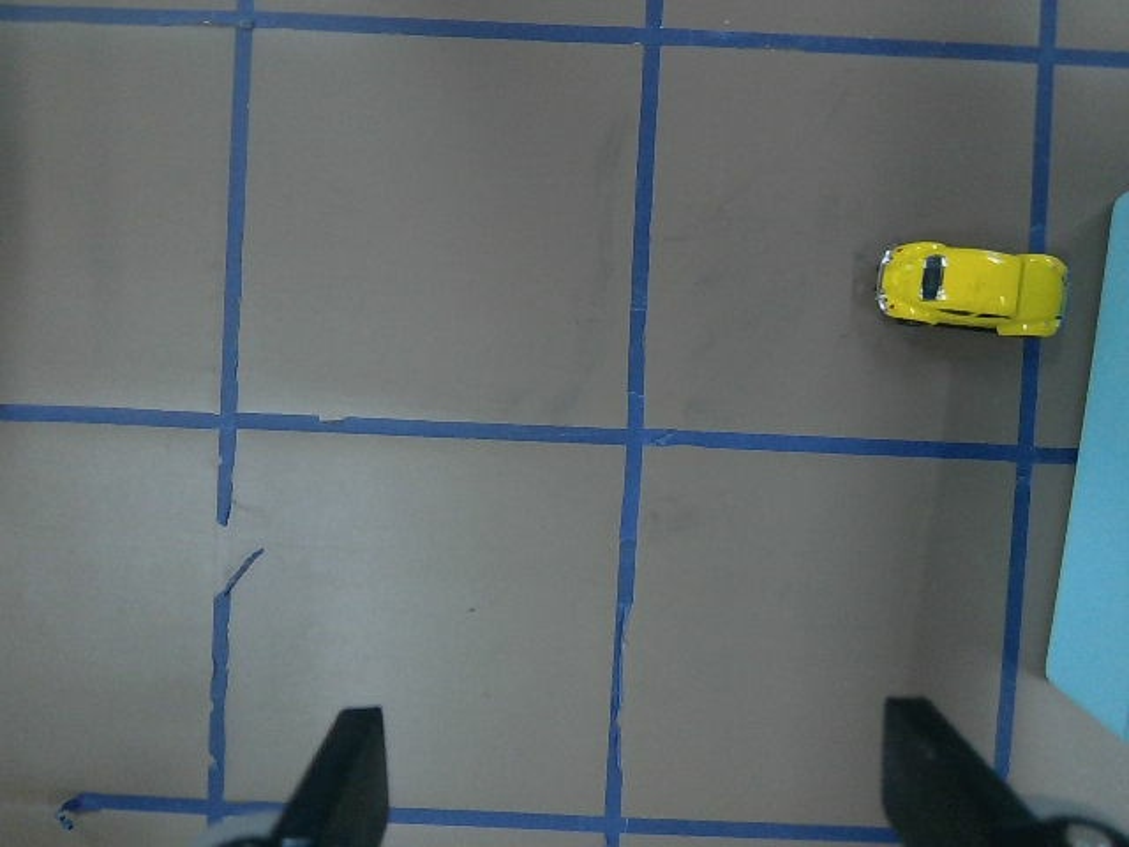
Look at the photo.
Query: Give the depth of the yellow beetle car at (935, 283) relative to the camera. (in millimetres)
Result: approximately 464 mm
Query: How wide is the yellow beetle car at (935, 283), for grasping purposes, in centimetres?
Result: approximately 4.4 cm
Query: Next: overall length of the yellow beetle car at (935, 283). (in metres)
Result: approximately 0.106 m
